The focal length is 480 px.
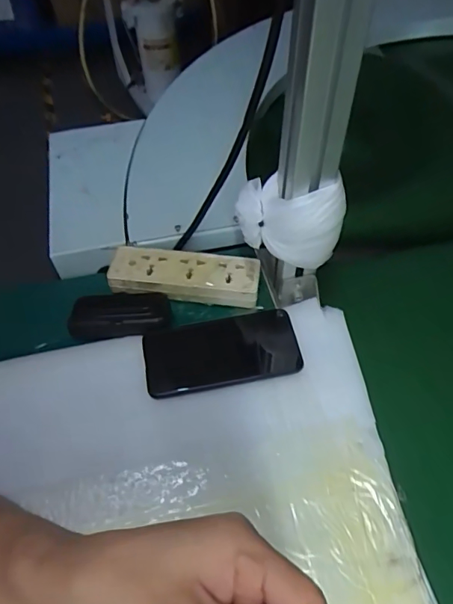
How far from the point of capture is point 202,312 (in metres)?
0.560

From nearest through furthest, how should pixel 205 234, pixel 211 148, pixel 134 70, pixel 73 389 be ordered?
pixel 73 389
pixel 205 234
pixel 211 148
pixel 134 70

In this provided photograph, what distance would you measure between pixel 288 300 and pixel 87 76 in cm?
211.7

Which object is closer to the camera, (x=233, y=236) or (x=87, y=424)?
(x=87, y=424)

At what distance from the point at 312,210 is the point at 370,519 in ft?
0.873

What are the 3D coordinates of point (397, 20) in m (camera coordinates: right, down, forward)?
(0.328, -0.540, 0.914)

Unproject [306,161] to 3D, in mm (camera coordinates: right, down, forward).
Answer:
(66, -117, 397)

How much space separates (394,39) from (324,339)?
714mm

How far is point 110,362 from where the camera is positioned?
494 millimetres

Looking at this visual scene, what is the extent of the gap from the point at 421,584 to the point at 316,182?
1.105 feet

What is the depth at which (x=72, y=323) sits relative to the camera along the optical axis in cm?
51.1

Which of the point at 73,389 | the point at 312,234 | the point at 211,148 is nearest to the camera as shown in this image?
the point at 312,234

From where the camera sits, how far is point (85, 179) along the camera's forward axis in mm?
701

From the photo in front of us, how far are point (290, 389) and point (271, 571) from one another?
0.275 metres

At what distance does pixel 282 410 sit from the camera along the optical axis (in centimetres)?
45.9

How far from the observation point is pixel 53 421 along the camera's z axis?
1.513 feet

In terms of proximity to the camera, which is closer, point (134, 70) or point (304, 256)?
point (304, 256)

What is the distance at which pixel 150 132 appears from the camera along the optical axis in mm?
726

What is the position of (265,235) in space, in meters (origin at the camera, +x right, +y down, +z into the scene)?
(0.037, -0.064, 0.453)

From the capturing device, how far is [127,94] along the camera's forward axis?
88.46 inches

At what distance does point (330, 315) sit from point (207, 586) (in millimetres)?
350

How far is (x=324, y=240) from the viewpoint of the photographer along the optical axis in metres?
0.441

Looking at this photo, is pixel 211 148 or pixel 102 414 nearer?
pixel 102 414
